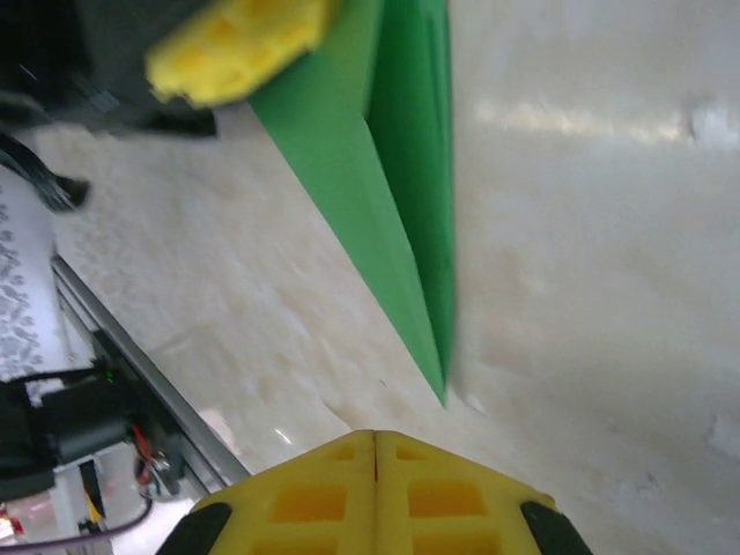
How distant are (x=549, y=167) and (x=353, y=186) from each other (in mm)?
61

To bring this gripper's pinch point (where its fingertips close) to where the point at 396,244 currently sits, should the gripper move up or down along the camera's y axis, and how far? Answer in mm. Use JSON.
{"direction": "up", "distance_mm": 46}

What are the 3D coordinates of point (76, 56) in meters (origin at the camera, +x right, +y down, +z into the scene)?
(-0.070, -0.054, 0.107)

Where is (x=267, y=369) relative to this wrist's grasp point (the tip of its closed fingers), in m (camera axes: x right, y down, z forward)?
(-0.047, 0.004, 0.114)

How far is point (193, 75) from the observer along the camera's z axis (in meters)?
0.115

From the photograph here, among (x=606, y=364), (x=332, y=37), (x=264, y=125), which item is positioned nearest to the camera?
(x=606, y=364)

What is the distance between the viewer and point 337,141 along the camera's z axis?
139 millimetres

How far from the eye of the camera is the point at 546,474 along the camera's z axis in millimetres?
111

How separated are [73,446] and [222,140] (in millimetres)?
301

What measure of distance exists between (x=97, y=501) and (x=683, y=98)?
932mm

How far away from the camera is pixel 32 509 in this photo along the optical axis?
661 millimetres

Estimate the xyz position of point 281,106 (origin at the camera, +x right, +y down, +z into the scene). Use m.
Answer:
(-0.030, -0.060, 0.155)

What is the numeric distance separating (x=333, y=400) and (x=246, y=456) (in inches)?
4.15

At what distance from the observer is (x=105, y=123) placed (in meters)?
0.118

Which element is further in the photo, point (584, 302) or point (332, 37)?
point (332, 37)

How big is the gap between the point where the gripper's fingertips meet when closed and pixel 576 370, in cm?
4.8

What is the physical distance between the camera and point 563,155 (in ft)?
0.301

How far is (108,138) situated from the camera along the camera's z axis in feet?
1.014

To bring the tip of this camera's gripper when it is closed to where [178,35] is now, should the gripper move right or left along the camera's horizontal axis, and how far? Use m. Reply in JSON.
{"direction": "left", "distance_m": 0.042}

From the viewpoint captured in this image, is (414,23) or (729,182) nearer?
(729,182)

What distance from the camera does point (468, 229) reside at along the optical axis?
0.368 ft

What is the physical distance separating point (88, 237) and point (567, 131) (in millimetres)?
438

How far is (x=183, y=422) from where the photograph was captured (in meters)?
0.325

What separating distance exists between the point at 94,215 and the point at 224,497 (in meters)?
0.389

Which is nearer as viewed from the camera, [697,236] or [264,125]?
[697,236]

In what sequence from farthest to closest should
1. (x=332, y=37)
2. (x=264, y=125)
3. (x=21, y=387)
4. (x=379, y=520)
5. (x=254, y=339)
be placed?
(x=21, y=387) → (x=254, y=339) → (x=264, y=125) → (x=332, y=37) → (x=379, y=520)

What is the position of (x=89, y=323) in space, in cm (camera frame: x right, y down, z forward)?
(-31.5, 4.6, 50.6)
